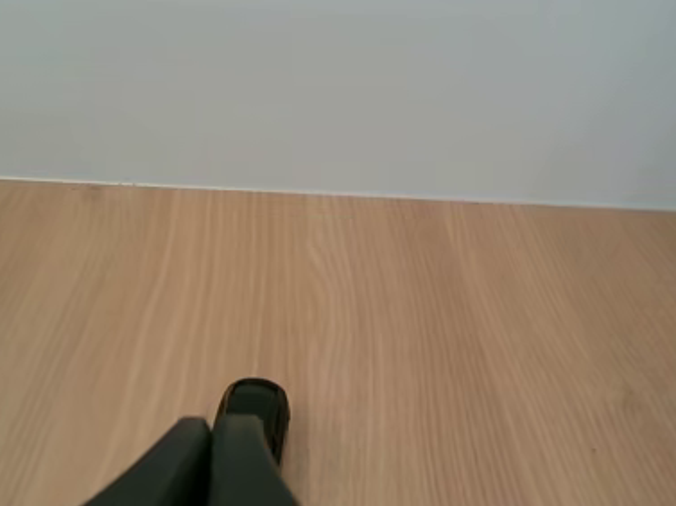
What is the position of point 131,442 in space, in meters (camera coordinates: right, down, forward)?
(-0.081, 0.074, 0.267)

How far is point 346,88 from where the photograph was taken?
395 mm

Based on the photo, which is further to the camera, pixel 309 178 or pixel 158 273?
pixel 309 178

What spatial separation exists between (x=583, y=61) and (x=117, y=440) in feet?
1.02

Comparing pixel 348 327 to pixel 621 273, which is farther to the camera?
pixel 621 273

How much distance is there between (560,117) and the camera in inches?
16.23

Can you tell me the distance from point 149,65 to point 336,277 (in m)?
0.16

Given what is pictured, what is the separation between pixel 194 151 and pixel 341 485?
0.23 meters

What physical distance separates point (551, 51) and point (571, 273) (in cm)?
12.3

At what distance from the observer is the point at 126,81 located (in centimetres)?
38.6

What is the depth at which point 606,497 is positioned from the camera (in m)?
0.27

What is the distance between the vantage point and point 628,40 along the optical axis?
1.271 ft

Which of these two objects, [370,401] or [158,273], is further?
[158,273]

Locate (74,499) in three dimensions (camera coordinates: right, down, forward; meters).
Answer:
(-0.095, 0.089, 0.244)

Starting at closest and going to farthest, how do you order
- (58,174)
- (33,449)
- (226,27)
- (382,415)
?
(33,449)
(382,415)
(226,27)
(58,174)

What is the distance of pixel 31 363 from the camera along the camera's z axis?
11.65 inches

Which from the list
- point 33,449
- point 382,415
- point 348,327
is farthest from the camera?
point 348,327

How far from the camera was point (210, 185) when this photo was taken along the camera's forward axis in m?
0.43

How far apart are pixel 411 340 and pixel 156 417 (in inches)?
4.88

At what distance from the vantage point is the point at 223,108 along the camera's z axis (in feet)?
1.31

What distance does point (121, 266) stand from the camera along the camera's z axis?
0.36m

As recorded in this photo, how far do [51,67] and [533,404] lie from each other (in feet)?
1.01

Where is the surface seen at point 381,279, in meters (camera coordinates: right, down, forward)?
(0.022, 0.014, 0.370)
